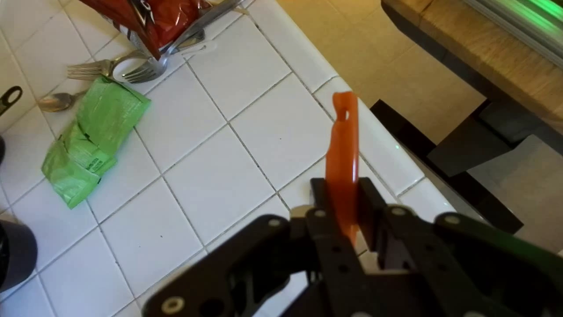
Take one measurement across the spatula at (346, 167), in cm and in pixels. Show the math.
True size ≈ 1.6 cm
Endpoints: (325, 167), (358, 167)
Size in pixels = 358 − 325 = 33 px
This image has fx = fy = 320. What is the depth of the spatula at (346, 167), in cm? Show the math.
Distance from the camera = focal length × true size ÷ size in pixels = 320 × 1.6 ÷ 33 = 15.5 cm
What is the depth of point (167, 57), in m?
0.450
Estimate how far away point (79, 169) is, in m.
0.435
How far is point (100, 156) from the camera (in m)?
0.440
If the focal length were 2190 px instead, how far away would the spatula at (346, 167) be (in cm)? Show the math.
Distance from the camera = focal length × true size ÷ size in pixels = 2190 × 1.6 ÷ 33 = 106.2 cm
